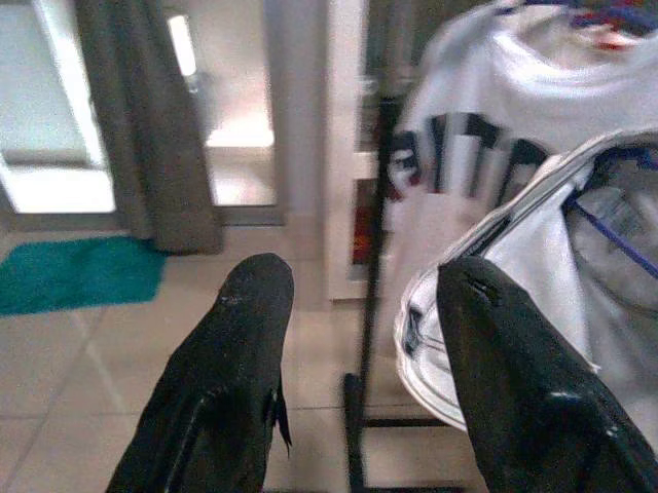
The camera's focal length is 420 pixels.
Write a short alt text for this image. Two black gripper fingers reach toward light-coloured fabric in a tiled room.
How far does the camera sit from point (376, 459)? 853 mm.
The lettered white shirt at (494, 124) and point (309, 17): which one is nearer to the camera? The lettered white shirt at (494, 124).
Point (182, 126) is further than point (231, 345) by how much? 978 mm.
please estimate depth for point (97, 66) 951 mm.
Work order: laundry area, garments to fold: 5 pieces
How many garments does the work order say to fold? 5 pieces
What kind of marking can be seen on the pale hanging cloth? It has large, dark, blurry markings that look like bold lettering.
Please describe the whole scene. A black two-fingered gripper is in the foreground of an indoor room, with pale fabric hanging or draped on the right beside a thin dark pole. Behind it are a tiled floor, a teal mat, a dark curtain and bright glass panels that look like a door or window.
